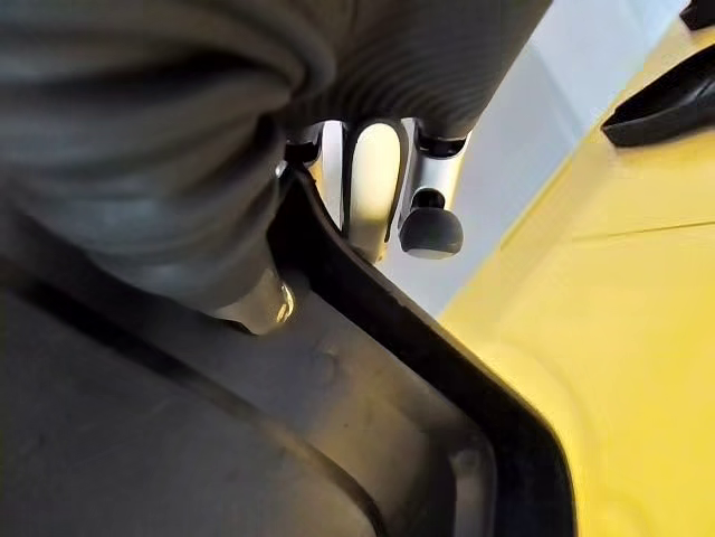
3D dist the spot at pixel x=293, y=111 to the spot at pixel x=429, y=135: 4cm
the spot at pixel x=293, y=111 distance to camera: 8cm
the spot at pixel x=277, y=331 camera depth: 12cm
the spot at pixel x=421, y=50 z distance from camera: 7cm
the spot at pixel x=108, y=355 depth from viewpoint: 10cm
